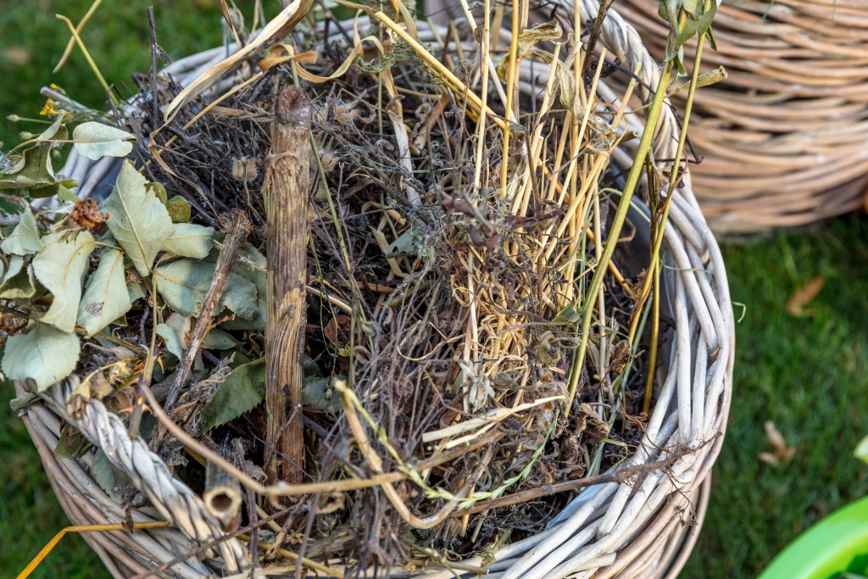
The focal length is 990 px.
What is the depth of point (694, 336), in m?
0.731
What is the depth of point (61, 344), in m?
0.602
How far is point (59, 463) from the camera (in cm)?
65.6
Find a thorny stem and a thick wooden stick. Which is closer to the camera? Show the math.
Thorny stem: at (616, 230), depth ~ 66.5 cm
Thick wooden stick: at (286, 285), depth ~ 57.0 cm
Compare the depths: 57.0 < 66.5
Answer: thick wooden stick
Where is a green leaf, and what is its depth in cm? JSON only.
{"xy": [137, 219], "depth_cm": 62.9}
